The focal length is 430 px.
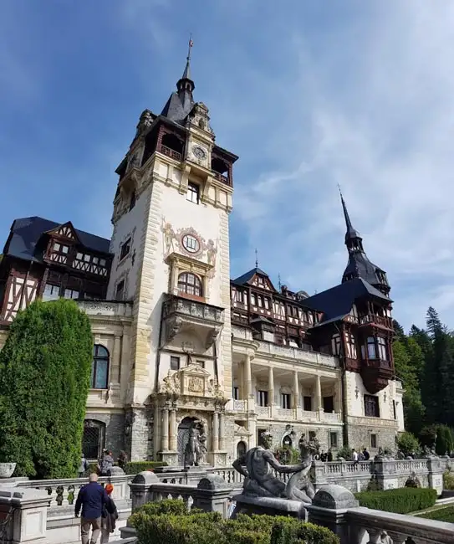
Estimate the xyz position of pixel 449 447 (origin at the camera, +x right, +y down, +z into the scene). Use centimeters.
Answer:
(2013, 1585, 3931)

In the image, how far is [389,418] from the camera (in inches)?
1617

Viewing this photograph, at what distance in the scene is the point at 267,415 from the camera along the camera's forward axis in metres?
32.5

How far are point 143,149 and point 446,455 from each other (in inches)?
1290

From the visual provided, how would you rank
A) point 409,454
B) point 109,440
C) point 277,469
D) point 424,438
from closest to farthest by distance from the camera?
point 277,469 < point 109,440 < point 409,454 < point 424,438

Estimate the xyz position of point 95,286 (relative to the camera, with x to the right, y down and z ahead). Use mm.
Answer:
(-9638, 1074, 31891)

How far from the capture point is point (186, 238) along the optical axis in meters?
30.2

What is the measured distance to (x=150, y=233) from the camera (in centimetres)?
2839

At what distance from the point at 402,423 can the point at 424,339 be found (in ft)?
102

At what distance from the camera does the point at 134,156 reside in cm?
3462

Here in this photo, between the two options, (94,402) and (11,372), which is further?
(94,402)

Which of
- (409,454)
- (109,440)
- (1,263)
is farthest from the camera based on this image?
(409,454)

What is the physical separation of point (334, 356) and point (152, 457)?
21.1 meters

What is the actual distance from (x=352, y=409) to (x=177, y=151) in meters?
26.4

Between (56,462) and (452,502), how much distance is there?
19532 mm

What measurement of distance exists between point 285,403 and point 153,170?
22716mm

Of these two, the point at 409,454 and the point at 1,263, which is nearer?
the point at 1,263

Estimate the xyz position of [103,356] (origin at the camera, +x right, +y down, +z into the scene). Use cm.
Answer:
(-719, 488, 2523)

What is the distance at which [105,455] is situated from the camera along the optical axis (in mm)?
18422

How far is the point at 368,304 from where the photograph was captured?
42.1m

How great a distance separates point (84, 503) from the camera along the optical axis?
8.74 metres

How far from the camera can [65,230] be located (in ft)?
102
